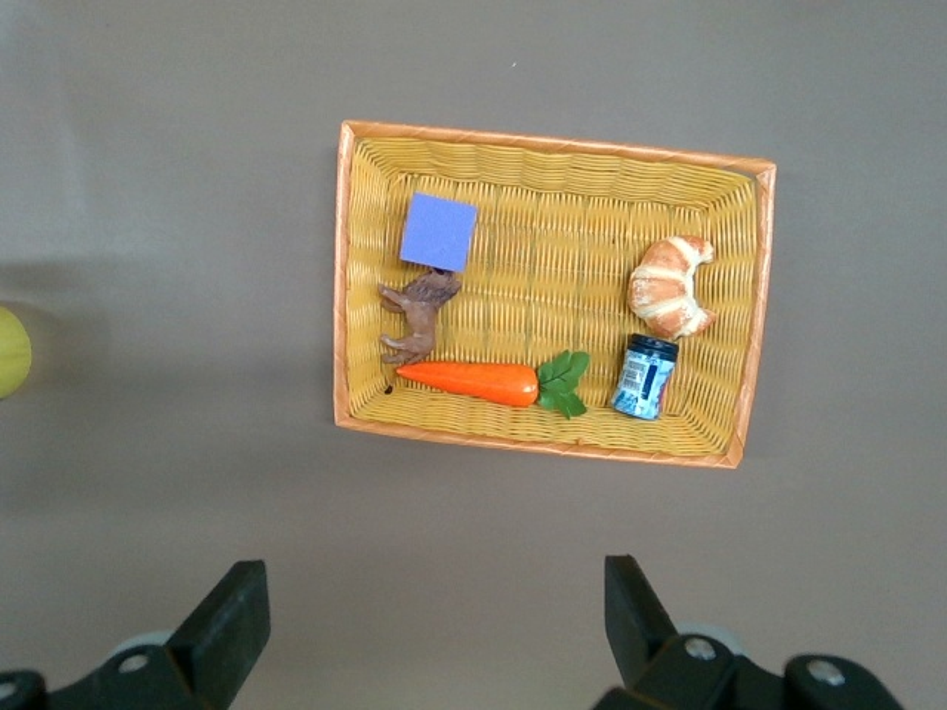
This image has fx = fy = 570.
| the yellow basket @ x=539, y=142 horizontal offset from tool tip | Right: 7 cm. |
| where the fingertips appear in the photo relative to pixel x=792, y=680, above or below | Above. |
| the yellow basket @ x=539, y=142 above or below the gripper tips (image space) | Above. |
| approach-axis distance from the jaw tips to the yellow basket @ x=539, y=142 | 36 cm. |
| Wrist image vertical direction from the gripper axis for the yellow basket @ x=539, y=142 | Up. |
